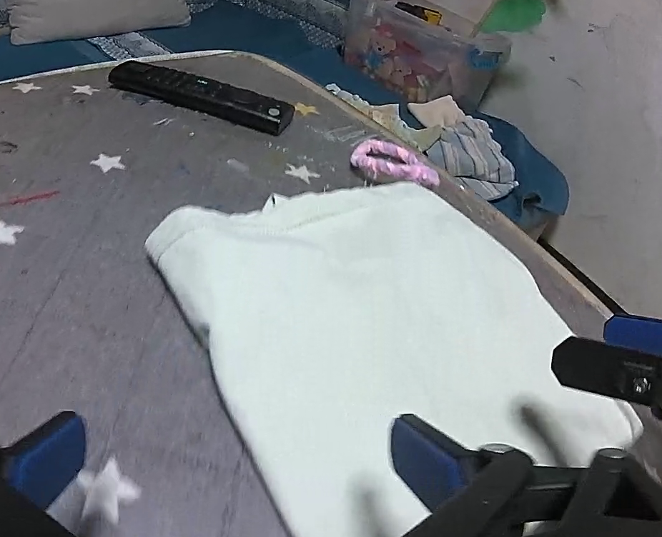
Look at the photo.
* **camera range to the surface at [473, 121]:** 47 inches
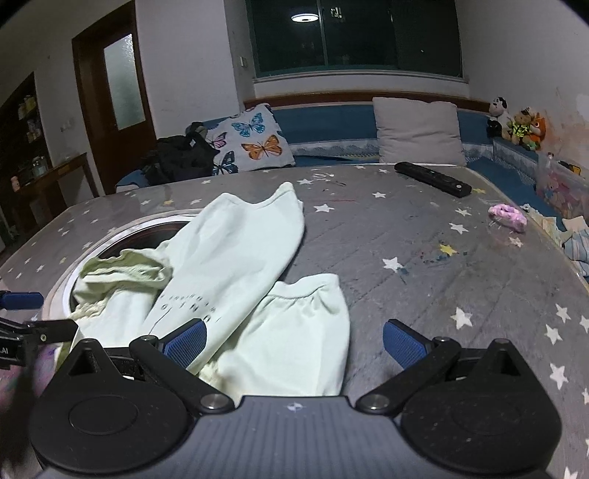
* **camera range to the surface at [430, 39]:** 71 inches
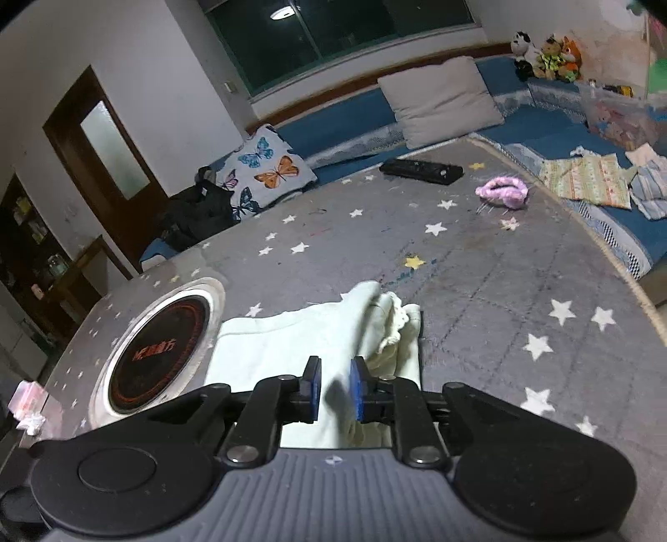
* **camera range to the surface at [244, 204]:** 64 inches
